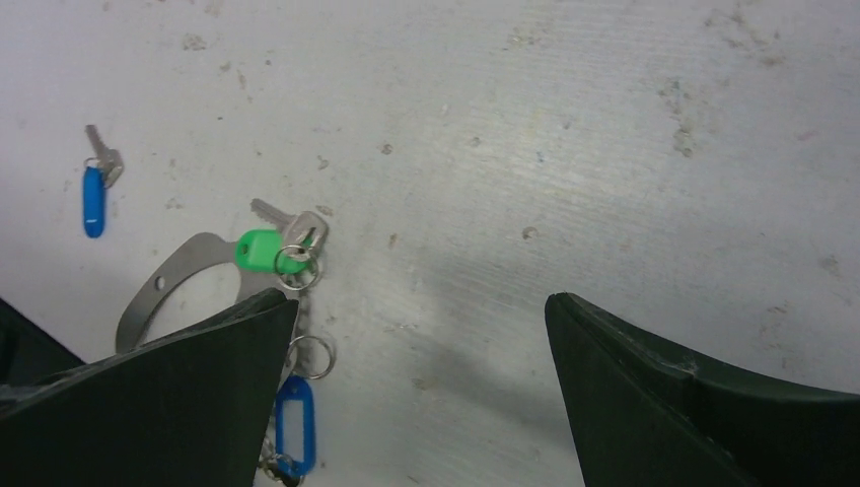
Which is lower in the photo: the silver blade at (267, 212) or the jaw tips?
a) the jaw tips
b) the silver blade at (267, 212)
a
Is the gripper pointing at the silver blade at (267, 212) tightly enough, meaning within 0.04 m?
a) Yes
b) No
b
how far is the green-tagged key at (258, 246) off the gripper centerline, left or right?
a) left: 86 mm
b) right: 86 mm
a
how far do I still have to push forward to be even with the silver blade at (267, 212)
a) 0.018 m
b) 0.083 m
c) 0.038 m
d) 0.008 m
b
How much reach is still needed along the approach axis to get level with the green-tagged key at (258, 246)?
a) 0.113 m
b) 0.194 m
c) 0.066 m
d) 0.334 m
c
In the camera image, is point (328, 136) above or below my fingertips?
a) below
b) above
b
